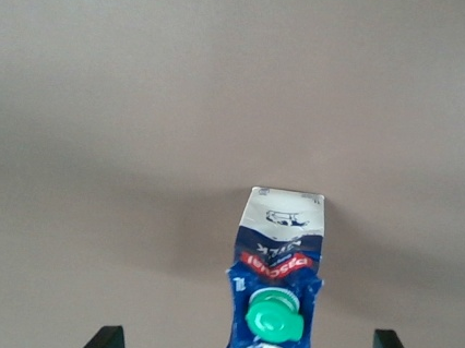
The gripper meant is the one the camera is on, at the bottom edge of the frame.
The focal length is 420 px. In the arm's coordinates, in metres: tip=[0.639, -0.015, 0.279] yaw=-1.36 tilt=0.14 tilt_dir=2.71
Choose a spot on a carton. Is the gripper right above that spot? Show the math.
Carton: pixel (275, 251)
Going straight down, the gripper lands at: (290, 182)
Gap right in the picture ≈ -0.003 m
Gap up in the picture ≈ -0.020 m
Picture right, in the arm's axes = (cos(yaw), sin(yaw)) = (cos(-1.36), sin(-1.36)) = (0.209, -0.978)
Picture up, in the arm's axes = (-sin(yaw), cos(yaw)) = (0.978, 0.209)
Move = gap right · picture right + gap up · picture up = -0.003 · (0.209, -0.978) + (-0.020) · (0.978, 0.209) = (-0.020, -0.001) m
Target = tip + move = (0.639, -0.015) + (-0.020, -0.001) = (0.619, -0.016) m
Distance to move = √((-0.020)² + (-0.001)²) = 0.02002 m
Lined up (within 0.02 m)? 0.02002 ≥ 0.02, so no
